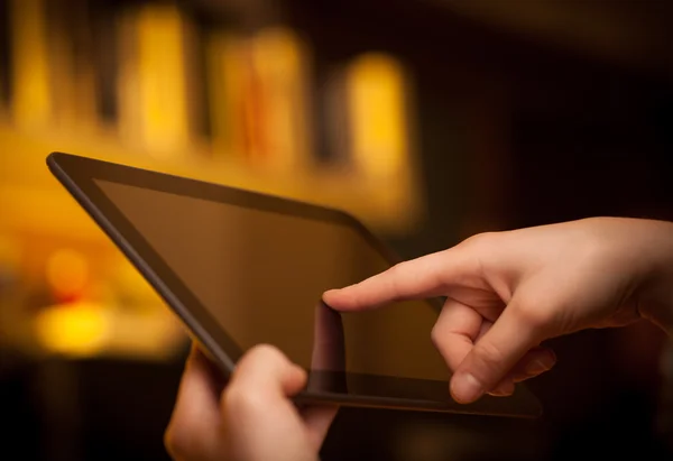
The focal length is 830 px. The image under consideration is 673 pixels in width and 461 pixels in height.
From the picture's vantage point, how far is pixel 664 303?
57 centimetres

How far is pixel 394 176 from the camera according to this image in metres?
2.27

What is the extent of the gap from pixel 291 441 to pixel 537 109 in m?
2.31

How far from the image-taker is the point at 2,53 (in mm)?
1454

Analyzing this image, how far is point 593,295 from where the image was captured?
0.53 m

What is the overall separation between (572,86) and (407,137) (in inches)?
25.0

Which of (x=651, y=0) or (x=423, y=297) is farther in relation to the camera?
(x=651, y=0)

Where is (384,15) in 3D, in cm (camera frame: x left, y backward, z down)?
(-12, -214, -55)

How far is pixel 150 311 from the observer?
181 centimetres

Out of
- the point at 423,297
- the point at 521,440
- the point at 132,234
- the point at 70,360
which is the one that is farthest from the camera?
the point at 521,440

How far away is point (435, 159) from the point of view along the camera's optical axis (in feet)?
7.89

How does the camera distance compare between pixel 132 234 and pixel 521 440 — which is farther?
pixel 521 440

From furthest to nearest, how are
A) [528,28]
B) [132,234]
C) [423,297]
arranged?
[528,28] → [423,297] → [132,234]

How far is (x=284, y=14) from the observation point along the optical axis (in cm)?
205

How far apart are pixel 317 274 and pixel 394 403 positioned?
98 mm

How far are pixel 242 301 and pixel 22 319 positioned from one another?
1.19 m

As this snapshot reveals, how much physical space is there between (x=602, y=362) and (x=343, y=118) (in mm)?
1198

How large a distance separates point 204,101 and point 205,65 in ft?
0.25

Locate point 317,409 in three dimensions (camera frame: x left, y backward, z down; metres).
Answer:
(0.01, -0.52, 0.11)

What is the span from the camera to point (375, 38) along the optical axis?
2.19m

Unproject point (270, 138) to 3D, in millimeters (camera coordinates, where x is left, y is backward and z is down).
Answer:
(155, -1975, -218)

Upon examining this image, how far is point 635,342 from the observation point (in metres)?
2.68

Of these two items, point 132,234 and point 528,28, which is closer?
point 132,234
